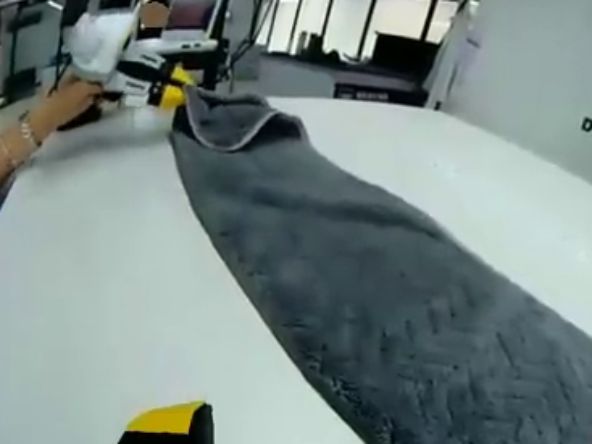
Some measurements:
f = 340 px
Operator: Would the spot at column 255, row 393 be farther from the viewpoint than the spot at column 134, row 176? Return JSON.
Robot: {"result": false}
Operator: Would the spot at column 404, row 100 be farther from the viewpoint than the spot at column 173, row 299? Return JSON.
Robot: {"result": true}
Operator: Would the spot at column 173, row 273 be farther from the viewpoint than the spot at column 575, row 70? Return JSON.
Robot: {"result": false}
